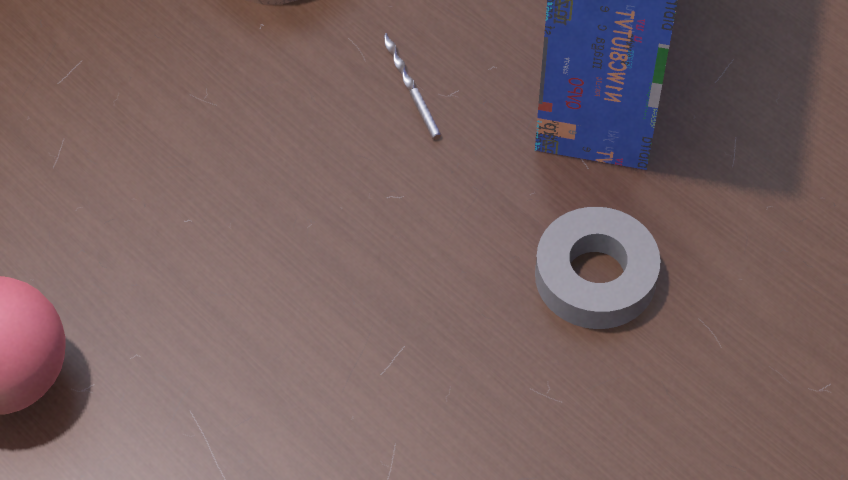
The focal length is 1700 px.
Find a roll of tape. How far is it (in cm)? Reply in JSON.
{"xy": [585, 294], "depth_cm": 91.9}
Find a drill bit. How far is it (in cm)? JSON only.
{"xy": [413, 91], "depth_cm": 101.0}
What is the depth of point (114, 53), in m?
1.034
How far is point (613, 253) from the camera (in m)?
0.950
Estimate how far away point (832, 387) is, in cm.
90.9
